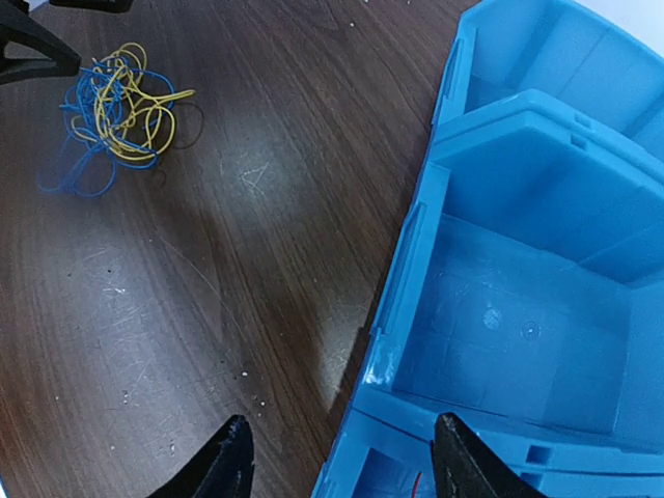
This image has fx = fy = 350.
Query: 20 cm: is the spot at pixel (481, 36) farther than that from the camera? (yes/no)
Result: yes
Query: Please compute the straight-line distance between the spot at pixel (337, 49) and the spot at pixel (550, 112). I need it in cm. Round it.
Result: 22 cm
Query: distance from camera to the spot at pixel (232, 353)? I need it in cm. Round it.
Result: 21 cm
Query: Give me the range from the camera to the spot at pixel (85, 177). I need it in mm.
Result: 246 mm
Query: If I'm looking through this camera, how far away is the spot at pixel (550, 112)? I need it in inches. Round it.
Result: 5 in
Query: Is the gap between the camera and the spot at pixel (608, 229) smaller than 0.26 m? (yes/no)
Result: yes
